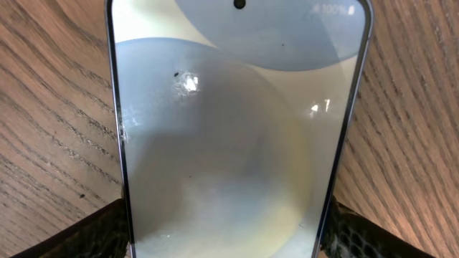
**Question:** Does the ray from the fingers go within 2.4 cm of the phone at pixel (237, 70)? Yes or no?
**Answer:** no

